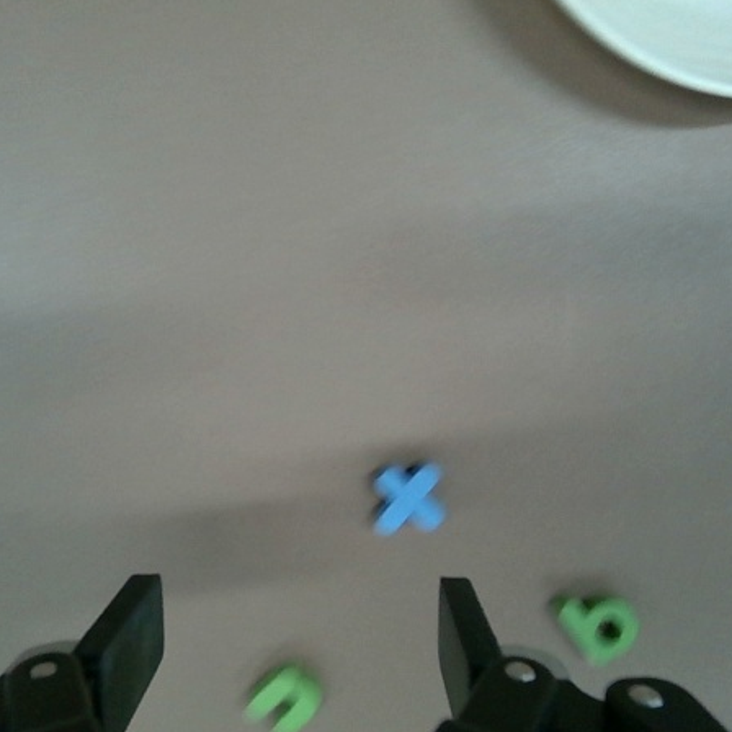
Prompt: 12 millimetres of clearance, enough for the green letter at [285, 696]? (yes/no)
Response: No.

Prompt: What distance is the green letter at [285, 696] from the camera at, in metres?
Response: 0.251

